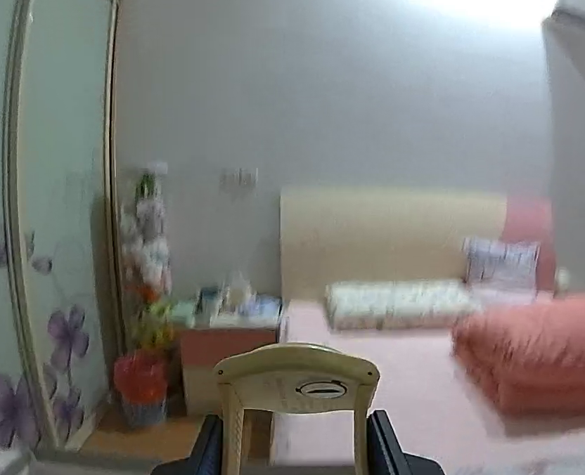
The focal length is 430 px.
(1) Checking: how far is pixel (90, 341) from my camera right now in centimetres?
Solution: 183 cm.
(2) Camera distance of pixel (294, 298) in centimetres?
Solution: 211 cm.
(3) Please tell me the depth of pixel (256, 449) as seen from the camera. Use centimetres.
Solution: 158 cm.
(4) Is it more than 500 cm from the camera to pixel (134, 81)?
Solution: No.
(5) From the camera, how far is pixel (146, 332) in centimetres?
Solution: 196 cm.
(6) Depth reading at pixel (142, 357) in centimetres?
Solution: 190 cm.
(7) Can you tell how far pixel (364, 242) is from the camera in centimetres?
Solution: 210 cm.
